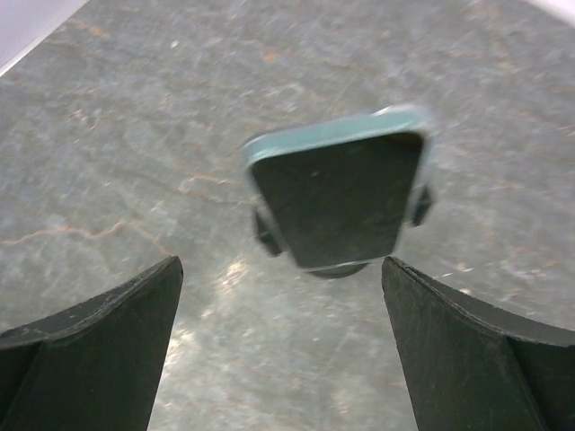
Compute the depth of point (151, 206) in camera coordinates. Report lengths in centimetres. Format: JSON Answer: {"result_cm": 39.4}
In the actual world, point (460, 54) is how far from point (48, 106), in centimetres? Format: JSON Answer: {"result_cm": 51.6}
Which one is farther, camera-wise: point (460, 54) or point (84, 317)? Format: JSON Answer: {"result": "point (460, 54)"}
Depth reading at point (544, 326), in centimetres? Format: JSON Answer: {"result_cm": 7.8}
